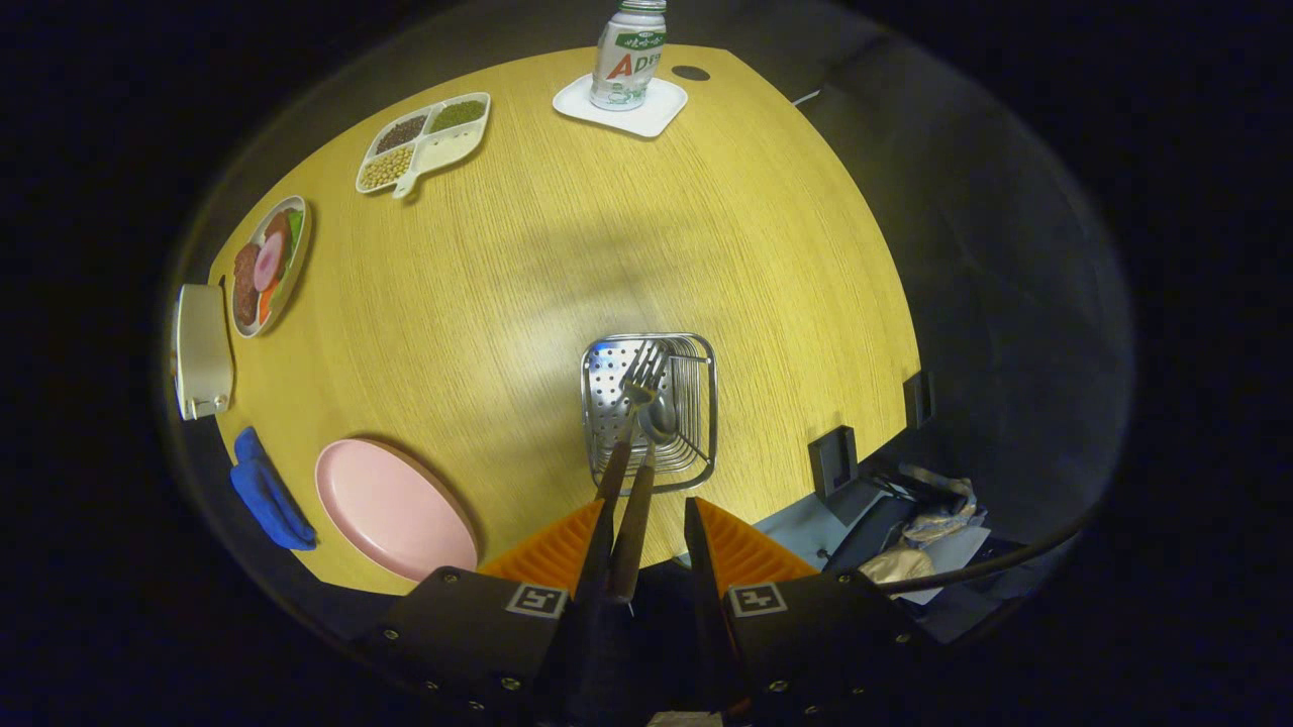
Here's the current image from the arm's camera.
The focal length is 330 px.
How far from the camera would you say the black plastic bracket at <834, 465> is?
12.3 in
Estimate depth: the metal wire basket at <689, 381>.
11.0 in
